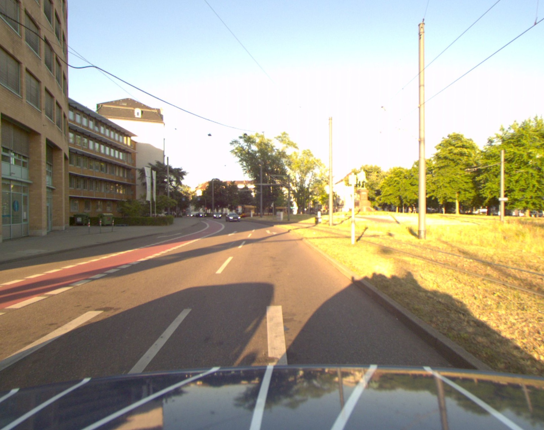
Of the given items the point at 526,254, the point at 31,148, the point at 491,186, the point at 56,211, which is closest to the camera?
the point at 526,254

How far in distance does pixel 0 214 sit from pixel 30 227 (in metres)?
4.86

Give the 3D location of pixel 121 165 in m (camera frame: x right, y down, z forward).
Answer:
(-26.50, -8.81, 53.75)

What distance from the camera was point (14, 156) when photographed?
18.8 metres

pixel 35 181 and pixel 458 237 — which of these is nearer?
pixel 458 237

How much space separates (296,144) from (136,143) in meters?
34.8

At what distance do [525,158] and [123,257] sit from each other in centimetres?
5449

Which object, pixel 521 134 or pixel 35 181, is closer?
pixel 35 181

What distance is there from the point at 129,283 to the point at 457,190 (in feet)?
208

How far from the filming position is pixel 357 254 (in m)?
11.0

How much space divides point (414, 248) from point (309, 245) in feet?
15.0

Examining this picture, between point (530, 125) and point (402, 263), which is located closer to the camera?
point (402, 263)

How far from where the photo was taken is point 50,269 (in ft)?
32.6

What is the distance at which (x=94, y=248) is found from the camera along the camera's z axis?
53.4ft

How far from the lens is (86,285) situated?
7.45m

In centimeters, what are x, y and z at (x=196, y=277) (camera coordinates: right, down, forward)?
(-199, 164, 807)

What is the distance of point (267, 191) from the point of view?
72.4 m

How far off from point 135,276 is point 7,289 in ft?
9.30

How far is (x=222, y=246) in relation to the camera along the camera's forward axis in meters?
15.5

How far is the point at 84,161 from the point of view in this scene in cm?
4441

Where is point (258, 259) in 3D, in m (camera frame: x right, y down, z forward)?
(-0.49, 1.56, 10.77)

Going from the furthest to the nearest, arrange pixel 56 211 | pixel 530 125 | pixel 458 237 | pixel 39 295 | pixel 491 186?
pixel 491 186 > pixel 530 125 > pixel 56 211 > pixel 458 237 > pixel 39 295

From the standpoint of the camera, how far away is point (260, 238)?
64.4 feet
